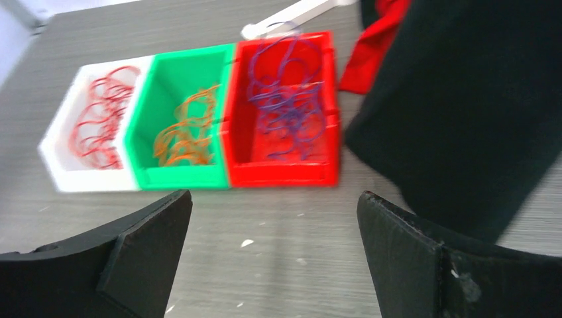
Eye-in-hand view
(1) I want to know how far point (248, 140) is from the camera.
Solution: 14.1 inches
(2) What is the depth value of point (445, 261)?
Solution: 2.8 inches
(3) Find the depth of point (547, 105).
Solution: 3.8 inches
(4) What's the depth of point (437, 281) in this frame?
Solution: 3.0 inches
